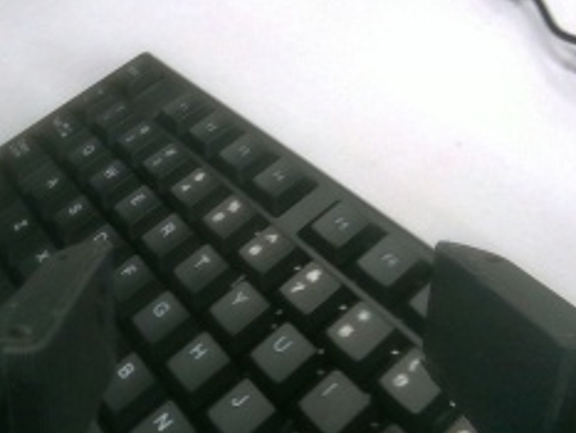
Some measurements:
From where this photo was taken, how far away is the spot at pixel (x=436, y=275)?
10.1 centimeters
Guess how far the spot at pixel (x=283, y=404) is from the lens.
13.9 centimeters
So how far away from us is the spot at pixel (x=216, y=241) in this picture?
17.1 centimeters
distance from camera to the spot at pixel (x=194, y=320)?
15.5 centimeters
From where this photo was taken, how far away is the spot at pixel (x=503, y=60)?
24.5 centimeters
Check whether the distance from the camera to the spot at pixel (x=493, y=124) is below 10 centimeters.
no
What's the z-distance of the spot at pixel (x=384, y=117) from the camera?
23.0 centimeters
